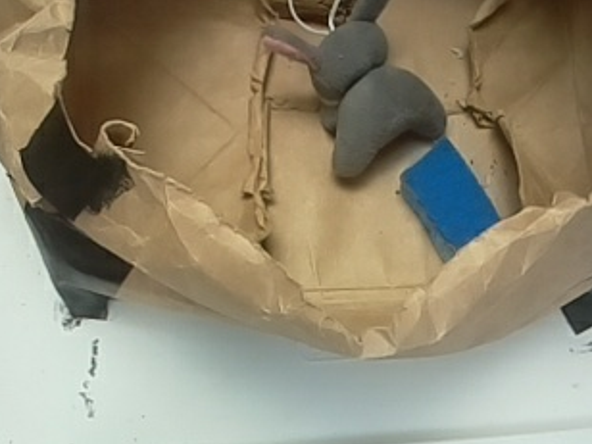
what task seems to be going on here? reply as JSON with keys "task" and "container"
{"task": "putting items into or taking them out of a bag", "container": "brown paper bag"}
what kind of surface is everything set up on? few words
a white, flat surface
What is the direct line distance between point [327, 233] and the gray animal at [366, 91]? No need to be exact. Write numbers in words.
seven centimetres
How far does the gray animal at [366, 91] lie from the point of view of this shot? No need to be exact. Write numbers in words.
thirty-one centimetres
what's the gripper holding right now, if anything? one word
nothing
In three-dimensional space, how far apart are point [237, 49] and point [110, 162]? No need to be exact. Write numbers in words.
sixteen centimetres
